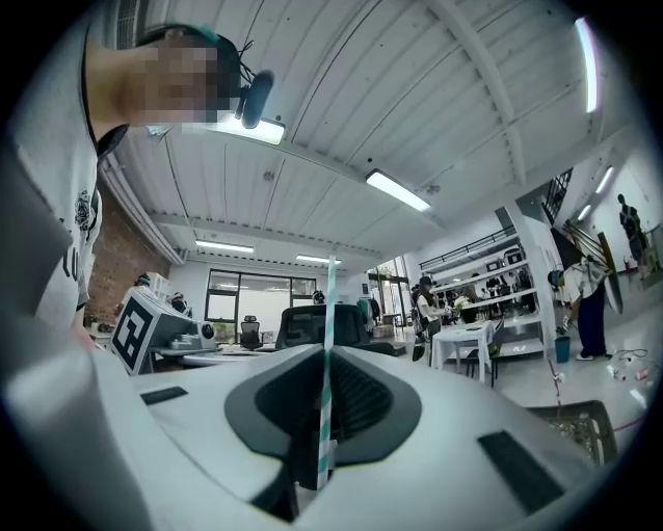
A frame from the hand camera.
camera to the point at <271, 163> distance pls
In metres, please. about 1.54 m
what depth is the point at <190, 280> at
In metres, please. about 3.29 m
Looking at this photo, what's the depth of the point at <422, 232>? In metres, please. about 3.18 m
Is the point at <335, 236> more in the foreground than the point at <263, 224>? True or false? false
For this image, determine the depth of the point at <381, 222>. In metres, please. about 2.83 m
distance from camera to the point at <206, 214>? In metres, please. about 2.13 m
The point at <190, 280> to the point at <381, 222>, how far? In metres, please. about 4.82 m
